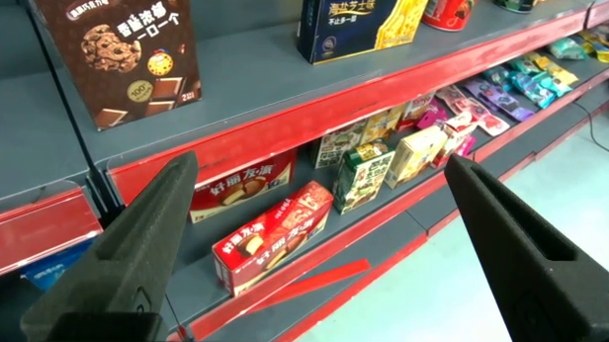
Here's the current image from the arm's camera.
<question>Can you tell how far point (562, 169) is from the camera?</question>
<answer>Close to 69.8 in.</answer>
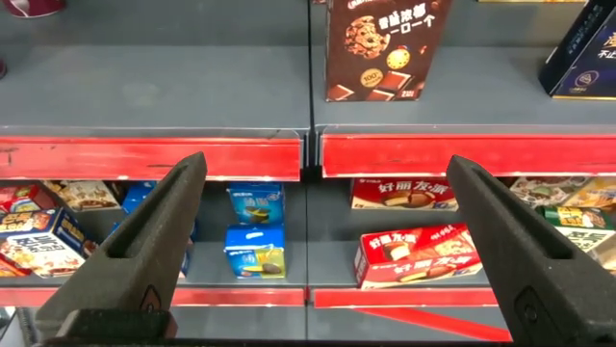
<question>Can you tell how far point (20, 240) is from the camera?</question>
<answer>Close to 20.5 in.</answer>
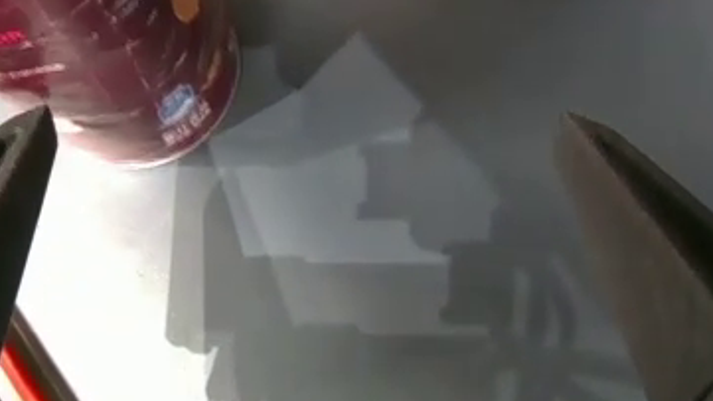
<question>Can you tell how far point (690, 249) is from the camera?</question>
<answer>Close to 3.8 in.</answer>
